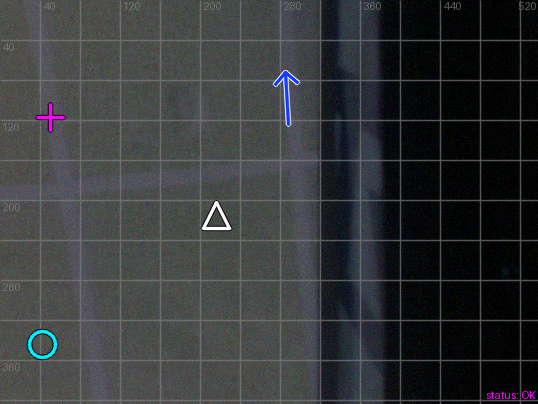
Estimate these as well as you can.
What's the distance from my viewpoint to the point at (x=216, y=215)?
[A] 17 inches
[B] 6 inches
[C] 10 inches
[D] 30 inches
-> [B]
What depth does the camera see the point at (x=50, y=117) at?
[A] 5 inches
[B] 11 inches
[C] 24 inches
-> [A]
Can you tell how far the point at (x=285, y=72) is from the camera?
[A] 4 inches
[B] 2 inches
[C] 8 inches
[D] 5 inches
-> [D]
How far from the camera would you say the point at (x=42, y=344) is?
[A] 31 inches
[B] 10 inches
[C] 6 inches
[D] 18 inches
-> [C]
